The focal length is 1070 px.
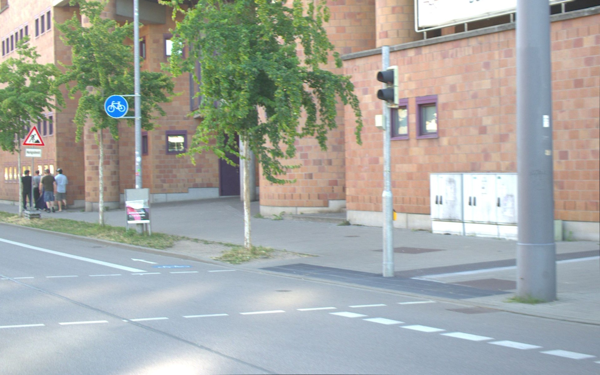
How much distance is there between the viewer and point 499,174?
23.5 m

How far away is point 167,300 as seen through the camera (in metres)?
15.0

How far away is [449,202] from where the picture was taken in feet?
80.0

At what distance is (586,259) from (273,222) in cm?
1558

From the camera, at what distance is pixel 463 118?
24607 millimetres

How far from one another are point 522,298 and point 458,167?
10.8 metres

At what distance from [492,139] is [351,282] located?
7.93 m

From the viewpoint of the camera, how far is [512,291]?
49.7 feet

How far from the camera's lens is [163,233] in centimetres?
3058

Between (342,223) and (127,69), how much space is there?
7180mm

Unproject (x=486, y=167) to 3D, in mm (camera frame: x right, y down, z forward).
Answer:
(4193, -362, 23866)

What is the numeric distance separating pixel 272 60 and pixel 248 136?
65.5 inches

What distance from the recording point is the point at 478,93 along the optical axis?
2414 centimetres

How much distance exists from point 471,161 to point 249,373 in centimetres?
1611

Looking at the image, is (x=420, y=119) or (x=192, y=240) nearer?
(x=420, y=119)

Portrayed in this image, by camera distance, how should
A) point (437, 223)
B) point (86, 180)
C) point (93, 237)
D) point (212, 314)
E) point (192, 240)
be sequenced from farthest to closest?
point (86, 180)
point (93, 237)
point (192, 240)
point (437, 223)
point (212, 314)

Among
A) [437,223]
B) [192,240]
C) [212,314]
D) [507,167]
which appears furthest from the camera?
[192,240]

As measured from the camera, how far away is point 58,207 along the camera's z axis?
42639 millimetres

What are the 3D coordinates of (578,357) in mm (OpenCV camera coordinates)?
(2537, 1566, 9682)

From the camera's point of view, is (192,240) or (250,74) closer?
(250,74)

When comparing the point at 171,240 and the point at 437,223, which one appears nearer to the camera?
the point at 437,223

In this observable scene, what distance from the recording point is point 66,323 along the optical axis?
1227 cm

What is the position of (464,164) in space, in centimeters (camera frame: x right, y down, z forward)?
(382, -45, 2454)
